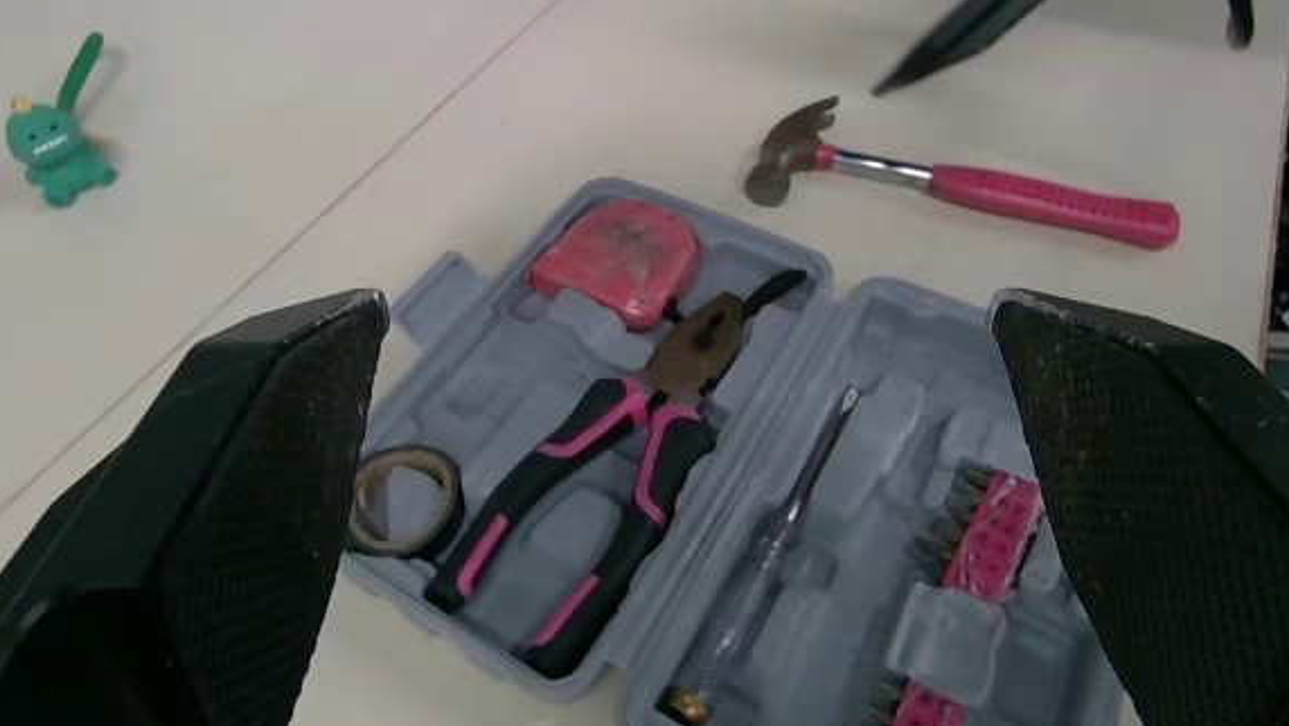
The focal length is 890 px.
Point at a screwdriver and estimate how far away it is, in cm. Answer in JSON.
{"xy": [686, 704], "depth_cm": 25.3}
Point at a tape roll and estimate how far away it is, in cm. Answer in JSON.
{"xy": [424, 461], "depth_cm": 31.7}
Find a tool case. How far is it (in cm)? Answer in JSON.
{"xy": [857, 618], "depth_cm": 27.2}
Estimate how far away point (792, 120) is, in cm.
44.5
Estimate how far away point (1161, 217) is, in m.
0.38
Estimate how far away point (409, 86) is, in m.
0.50
